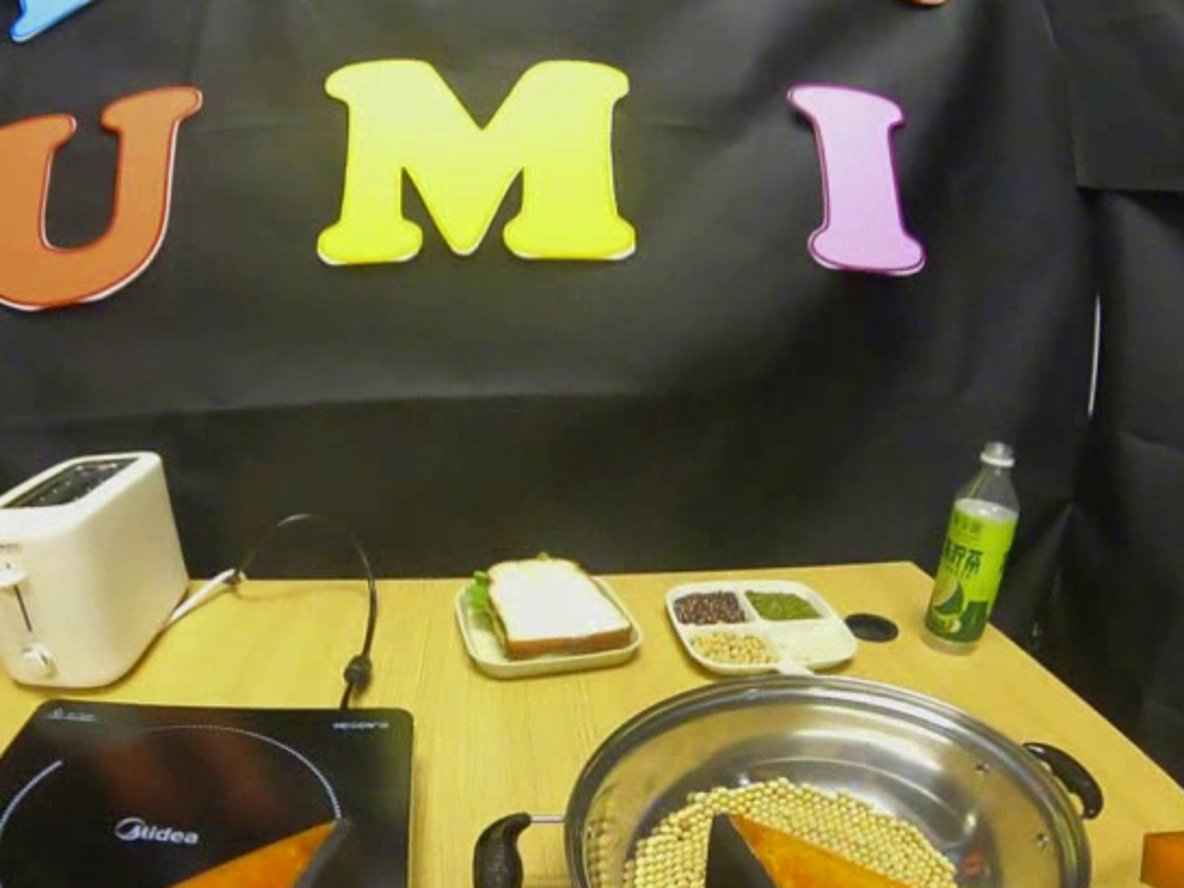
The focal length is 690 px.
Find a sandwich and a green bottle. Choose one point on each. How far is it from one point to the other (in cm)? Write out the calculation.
Sandwich: pixel (550, 611), depth ≈ 56.1 cm
Green bottle: pixel (970, 553), depth ≈ 49.8 cm
Difference in the image plane ≈ 35.2 cm
Depth difference = 56.1 - 49.8 = 6.3 cm
Total distance = √(difference in the image plane² + depth difference²) = √(35.2² + 6.3²) = 35.8 cm
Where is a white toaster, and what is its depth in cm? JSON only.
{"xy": [74, 564], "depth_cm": 42.6}
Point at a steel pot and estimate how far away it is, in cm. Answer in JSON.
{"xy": [901, 752], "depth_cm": 35.1}
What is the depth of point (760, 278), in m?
0.722
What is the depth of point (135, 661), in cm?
49.7
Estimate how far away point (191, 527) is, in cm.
71.8
